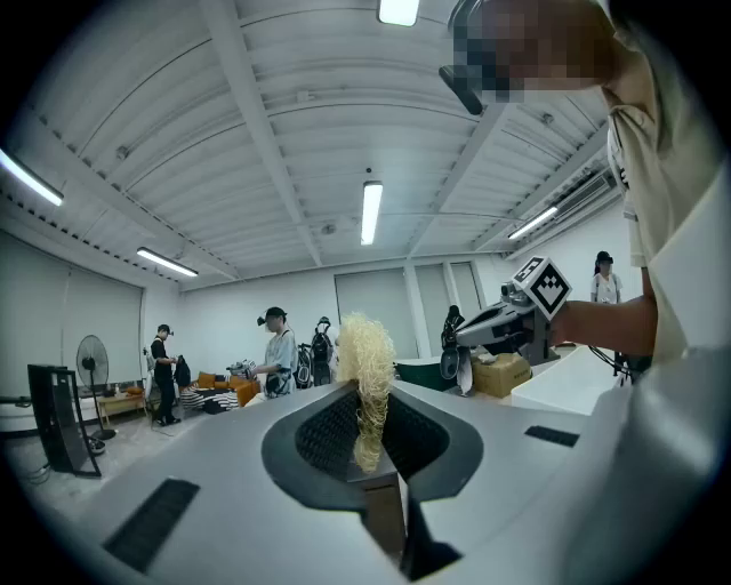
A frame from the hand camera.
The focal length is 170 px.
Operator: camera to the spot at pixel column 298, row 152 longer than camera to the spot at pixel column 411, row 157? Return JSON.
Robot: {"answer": false}
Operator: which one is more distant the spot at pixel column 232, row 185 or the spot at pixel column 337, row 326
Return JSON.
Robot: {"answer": "spot at pixel column 337, row 326"}
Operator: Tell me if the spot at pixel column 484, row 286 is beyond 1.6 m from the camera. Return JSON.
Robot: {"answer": true}
